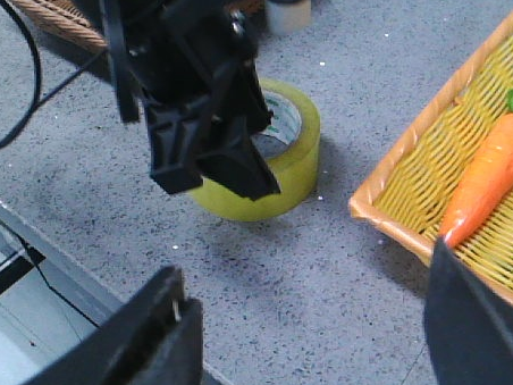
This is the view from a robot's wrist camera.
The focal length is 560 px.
[request] Which appears later when sweeping across the photo from left to right, the tape or the toy carrot?
[reply] the toy carrot
[request] Suppose a detector swapped the horizontal pixel positions of the tape and the toy carrot, with x growing rightward. Would the x-value it gives the toy carrot be too large or too small?
[reply] too small
